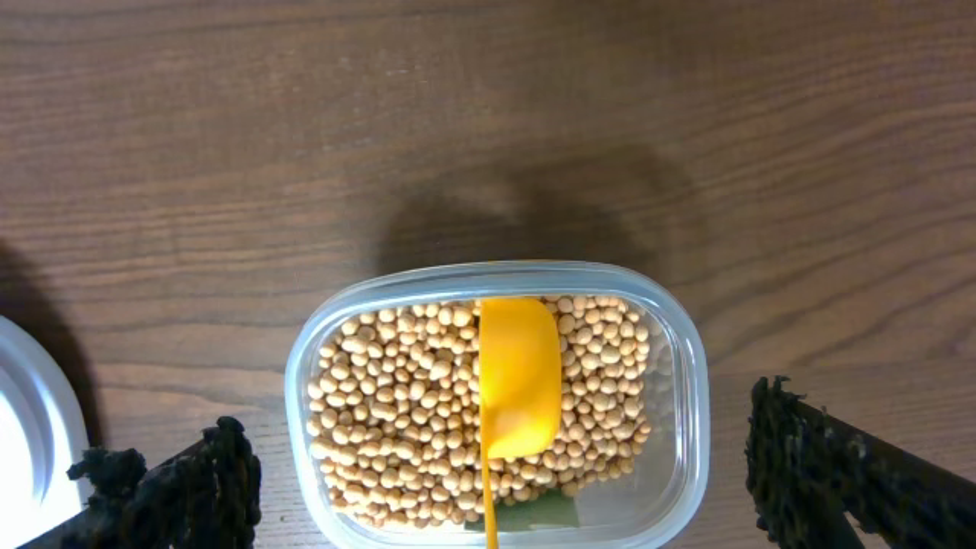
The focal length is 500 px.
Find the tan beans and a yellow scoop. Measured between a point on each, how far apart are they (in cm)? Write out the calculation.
Tan beans: at (412, 398), depth ≈ 20.1 cm
Yellow scoop: at (519, 374), depth ≈ 19.5 cm
Gap in the image plane ≈ 4.4 cm
Depth gap = 20.1 − 19.5 = 0.6 cm
Straight-line distance = √(gap in the image plane² + depth gap²) = √(4.4² + 0.6²) = 4.4 cm
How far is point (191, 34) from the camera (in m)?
0.243
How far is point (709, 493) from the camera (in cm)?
26.9
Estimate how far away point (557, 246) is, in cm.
25.1
